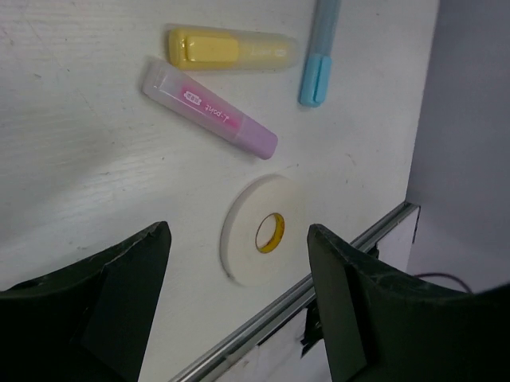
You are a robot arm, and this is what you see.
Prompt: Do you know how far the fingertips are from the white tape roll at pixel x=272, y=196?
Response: About 14.6 centimeters

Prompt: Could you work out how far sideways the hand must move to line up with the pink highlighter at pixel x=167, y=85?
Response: 4.4 centimeters to the left

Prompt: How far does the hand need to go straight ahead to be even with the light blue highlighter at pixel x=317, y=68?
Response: About 18.4 centimeters

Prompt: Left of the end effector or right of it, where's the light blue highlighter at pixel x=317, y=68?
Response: Right

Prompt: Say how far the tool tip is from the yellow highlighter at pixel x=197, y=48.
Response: About 11.4 centimeters

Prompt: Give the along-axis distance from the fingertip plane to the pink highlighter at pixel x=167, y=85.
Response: About 8.6 centimeters

